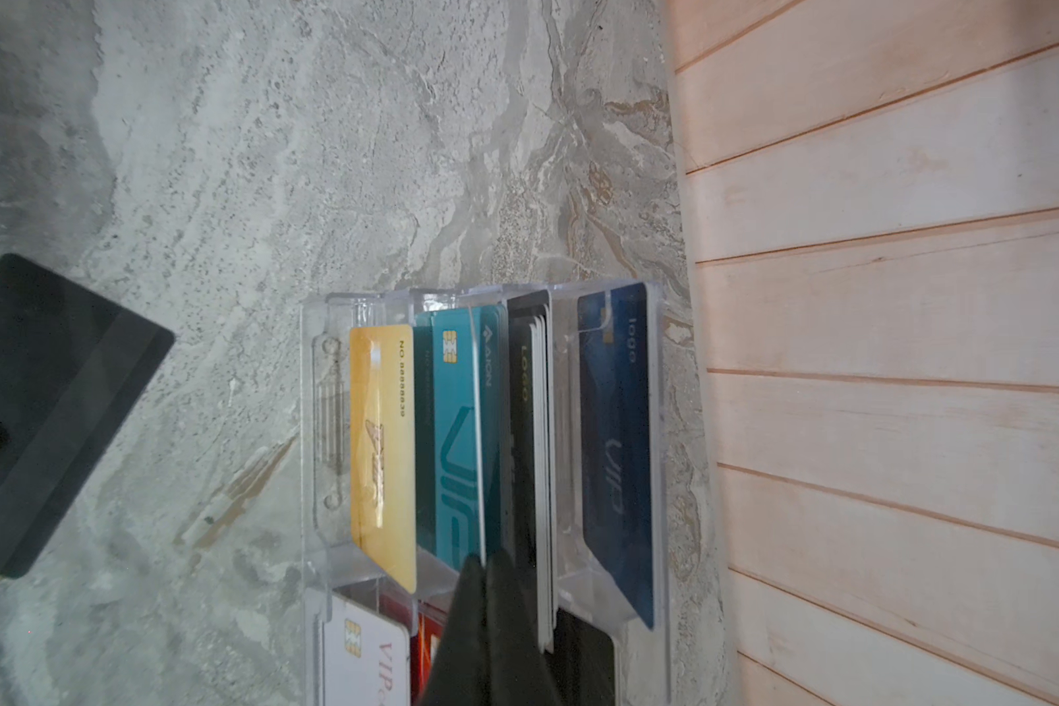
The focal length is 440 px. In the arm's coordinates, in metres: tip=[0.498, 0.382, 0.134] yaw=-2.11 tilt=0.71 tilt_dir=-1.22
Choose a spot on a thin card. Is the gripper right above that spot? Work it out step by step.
Thin card: at (383, 395)
Spot straight below the gripper: (377, 486)
Error right in the image ~ 0.002 m
Error up in the image ~ 0.030 m
Image right, in the arm's axes = (cos(yaw), sin(yaw)) = (cos(-2.11), sin(-2.11)) = (-0.513, -0.858)
Image up, in the arm's axes = (-sin(yaw), cos(yaw)) = (0.858, -0.513)
Move = error right * image right + error up * image up = 0.002 * (-0.513, -0.858) + 0.030 * (0.858, -0.513) = (0.025, -0.017) m
Goal = tip + move = (0.498, 0.382) + (0.025, -0.017) = (0.523, 0.365) m
Distance to move = sqrt(0.025**2 + (-0.017)**2) = 0.030 m
Lined up (within 0.02 m)? 0.030 >= 0.02, so no
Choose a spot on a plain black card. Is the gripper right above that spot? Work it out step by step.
Plain black card: at (45, 359)
Spot straight below the gripper: (377, 486)
Error right in the image ~ -0.102 m
Error up in the image ~ 0.042 m
Image right, in the arm's axes = (cos(yaw), sin(yaw)) = (cos(-2.11), sin(-2.11)) = (-0.513, -0.858)
Image up, in the arm's axes = (-sin(yaw), cos(yaw)) = (0.858, -0.513)
Move = error right * image right + error up * image up = -0.102 * (-0.513, -0.858) + 0.042 * (0.858, -0.513) = (0.088, 0.066) m
Goal = tip + move = (0.498, 0.382) + (0.088, 0.066) = (0.586, 0.448) m
Distance to move = sqrt(0.088**2 + 0.066**2) = 0.110 m
Lined up (within 0.02 m)? 0.110 >= 0.02, so no
